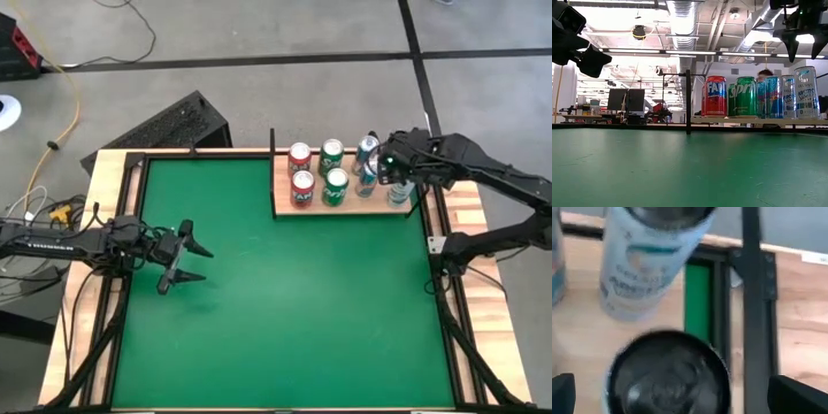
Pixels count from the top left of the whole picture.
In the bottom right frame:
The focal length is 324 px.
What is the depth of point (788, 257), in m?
0.377
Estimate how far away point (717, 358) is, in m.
0.139
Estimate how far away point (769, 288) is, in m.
0.340
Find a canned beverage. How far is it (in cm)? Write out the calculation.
Position in the image: (667, 391)
Edge pixels: (607, 393), (729, 393)
Size in the image = 729 - 607 = 122 px
Actual size ≈ 5.1 cm
Depth = focal length · actual size / size in the image = 324 · 5.1 / 122 = 13.5 cm
